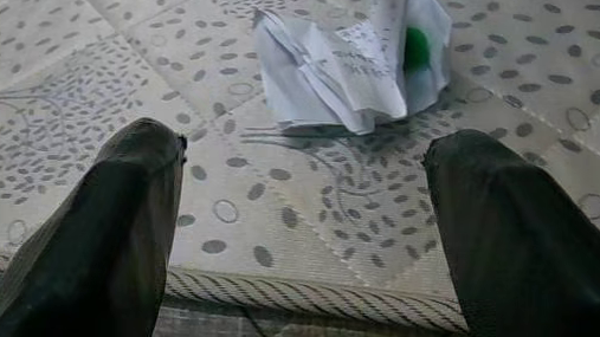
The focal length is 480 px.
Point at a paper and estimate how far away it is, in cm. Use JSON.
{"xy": [343, 76], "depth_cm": 18.7}
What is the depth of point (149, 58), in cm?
25.3
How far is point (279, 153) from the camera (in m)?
0.195
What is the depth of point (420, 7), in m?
0.211
